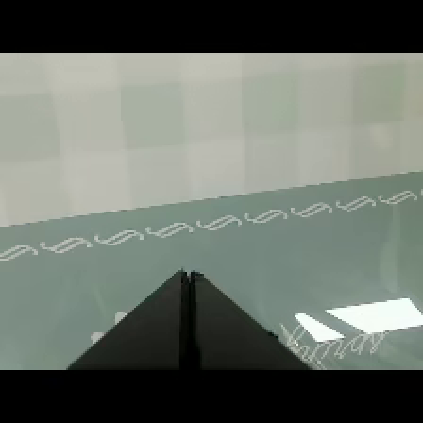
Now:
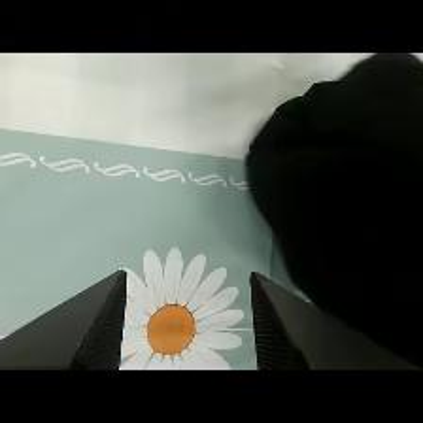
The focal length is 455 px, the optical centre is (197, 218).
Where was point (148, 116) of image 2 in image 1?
[89, 183]
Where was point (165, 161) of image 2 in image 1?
[119, 224]
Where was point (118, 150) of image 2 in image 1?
[65, 226]
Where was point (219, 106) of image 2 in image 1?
[171, 149]
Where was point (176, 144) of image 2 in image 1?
[128, 204]
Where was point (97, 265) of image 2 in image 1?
[71, 336]
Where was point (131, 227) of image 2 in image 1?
[97, 296]
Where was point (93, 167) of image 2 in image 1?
[43, 249]
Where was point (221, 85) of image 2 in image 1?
[169, 125]
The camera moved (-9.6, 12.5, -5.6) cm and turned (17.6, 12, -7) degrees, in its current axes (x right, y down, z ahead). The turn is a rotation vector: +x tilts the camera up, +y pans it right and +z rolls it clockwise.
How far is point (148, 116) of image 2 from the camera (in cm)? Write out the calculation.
Same point in image 1: (89, 183)
Lens distortion: small
With the camera's turn undone = (89, 183) rotated by (-17.6, -12, 7) degrees = (-26, 307)
Shift in y = 307 - 116 = 191 px
Pixels from centre = 307 - 218 = 89 px
Depth = (focal length * move down - pixels from centre * move ahead) / shift = (455 * 12.5 - 89 * (-5.6)) / 191 = (5687.5 - (-498.4)) / 191 = 6185.9 / 191 = 32.4 cm
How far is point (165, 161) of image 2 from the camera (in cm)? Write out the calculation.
Same point in image 1: (119, 224)
Lens distortion: small
With the camera's turn undone = (119, 224) rotated by (-17.6, -12, 7) degrees = (-1, 357)
Shift in y = 357 - 161 = 196 px
Pixels from centre = 357 - 218 = 139 px
Depth = (focal length * move down - pixels from centre * move ahead) / shift = (455 * 12.5 - 139 * (-5.6)) / 196 = (5687.5 - (-778.4)) / 196 = 6465.9 / 196 = 33.0 cm
